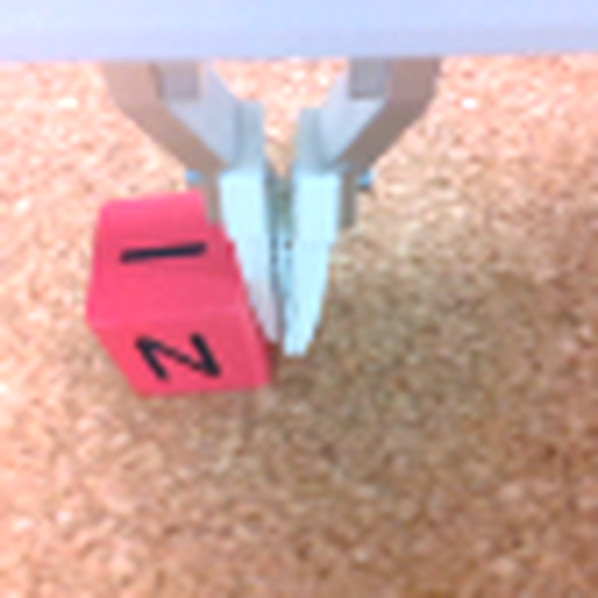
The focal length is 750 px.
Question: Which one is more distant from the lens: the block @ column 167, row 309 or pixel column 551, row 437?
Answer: the block @ column 167, row 309

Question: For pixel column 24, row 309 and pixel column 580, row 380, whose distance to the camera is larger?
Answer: pixel column 24, row 309

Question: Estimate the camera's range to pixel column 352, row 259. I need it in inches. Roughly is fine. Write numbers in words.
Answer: eight inches

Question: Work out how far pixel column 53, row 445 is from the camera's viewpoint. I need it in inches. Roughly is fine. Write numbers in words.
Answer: seven inches

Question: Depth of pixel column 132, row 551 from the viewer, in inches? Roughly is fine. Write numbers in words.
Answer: seven inches

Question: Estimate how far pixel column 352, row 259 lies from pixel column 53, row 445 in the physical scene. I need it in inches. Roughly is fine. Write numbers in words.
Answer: three inches

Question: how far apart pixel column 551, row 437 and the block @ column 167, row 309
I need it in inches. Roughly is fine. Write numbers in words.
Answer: five inches

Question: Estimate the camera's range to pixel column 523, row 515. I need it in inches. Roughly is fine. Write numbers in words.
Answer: six inches

